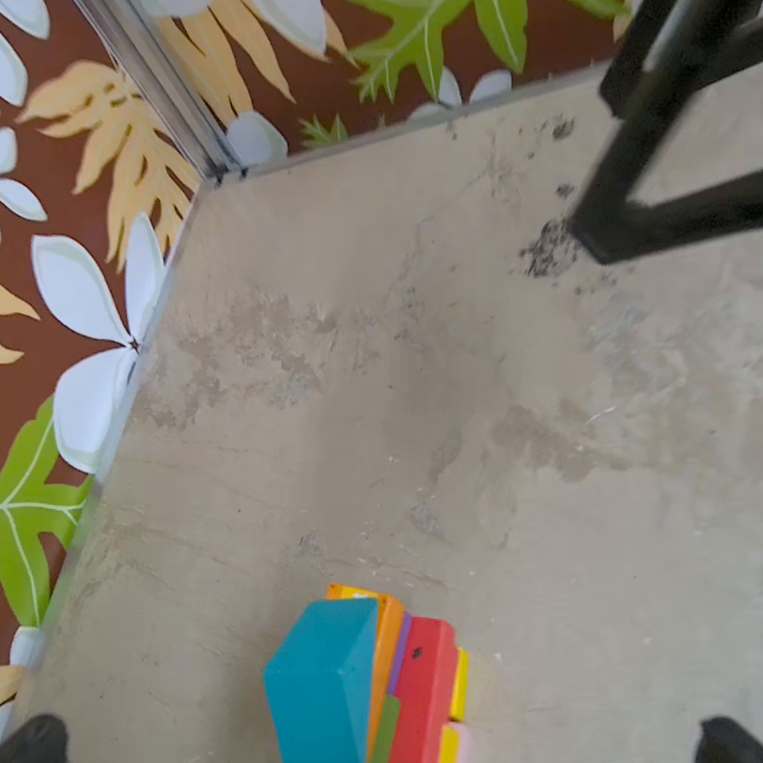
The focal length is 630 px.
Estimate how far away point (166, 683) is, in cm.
36.0
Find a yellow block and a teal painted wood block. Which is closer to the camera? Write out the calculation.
Yellow block: pixel (338, 591), depth ≈ 24.9 cm
Teal painted wood block: pixel (319, 670), depth ≈ 20.9 cm
Depths: 20.9 < 24.9
Closer to the camera: teal painted wood block
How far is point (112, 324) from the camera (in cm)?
53.4
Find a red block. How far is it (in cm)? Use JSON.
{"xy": [431, 654], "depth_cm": 25.2}
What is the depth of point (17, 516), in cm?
43.8
